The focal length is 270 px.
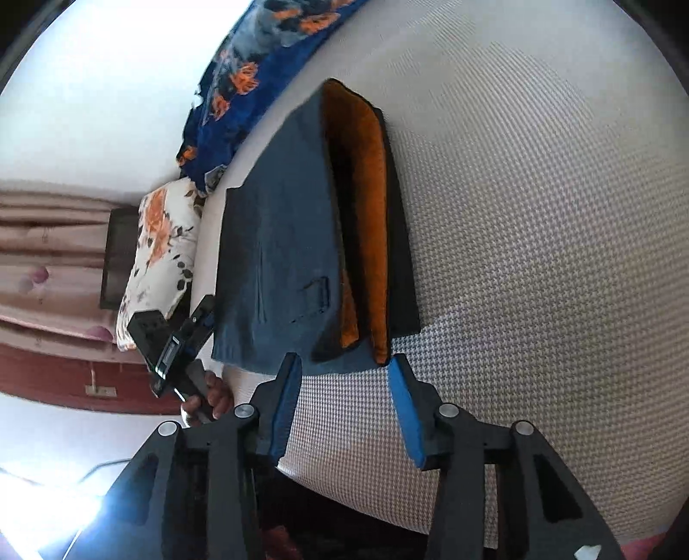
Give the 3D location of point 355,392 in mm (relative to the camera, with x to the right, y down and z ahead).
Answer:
(8, 60, 155)

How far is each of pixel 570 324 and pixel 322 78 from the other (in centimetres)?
36.4

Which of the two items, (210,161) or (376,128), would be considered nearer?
(376,128)

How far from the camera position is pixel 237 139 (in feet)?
1.593

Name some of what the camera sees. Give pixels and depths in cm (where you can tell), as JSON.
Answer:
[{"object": "pants", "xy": [284, 241]}, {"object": "floral pillow", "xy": [159, 250], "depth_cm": 71.3}]

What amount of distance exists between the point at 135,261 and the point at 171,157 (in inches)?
16.09

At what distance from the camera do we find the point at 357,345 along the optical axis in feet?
0.469

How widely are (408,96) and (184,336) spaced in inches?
12.34

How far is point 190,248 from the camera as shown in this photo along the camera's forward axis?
701 mm

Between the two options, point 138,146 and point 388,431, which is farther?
point 138,146

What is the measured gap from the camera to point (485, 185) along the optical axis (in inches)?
4.21

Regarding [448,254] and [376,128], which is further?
[376,128]

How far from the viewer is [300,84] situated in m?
0.312

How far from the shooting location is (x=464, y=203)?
0.116 m

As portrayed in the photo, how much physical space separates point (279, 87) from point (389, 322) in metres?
0.469

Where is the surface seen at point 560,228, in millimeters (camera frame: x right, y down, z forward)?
(89, -27, 79)

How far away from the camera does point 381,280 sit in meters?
0.140

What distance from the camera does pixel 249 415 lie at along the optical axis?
7.4 cm
